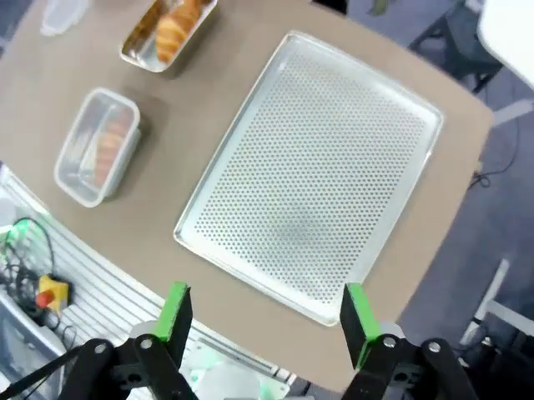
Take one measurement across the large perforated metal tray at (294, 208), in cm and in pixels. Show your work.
Physical size ≈ 30.9 cm
Opposite edges: (228, 130), (395, 223)
Size in pixels = √((395 - 228)² + (223 - 130)²) = 191 px
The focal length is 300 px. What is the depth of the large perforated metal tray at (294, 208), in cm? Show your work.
Depth = focal length × physical size / size in pixels = 300 × 30.9 / 191 = 48.5 cm
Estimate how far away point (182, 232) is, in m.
0.49
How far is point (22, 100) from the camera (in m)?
0.53
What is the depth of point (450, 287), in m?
1.28
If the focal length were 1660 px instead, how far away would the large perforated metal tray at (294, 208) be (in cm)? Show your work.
Depth = focal length × physical size / size in pixels = 1660 × 30.9 / 191 = 268.6 cm
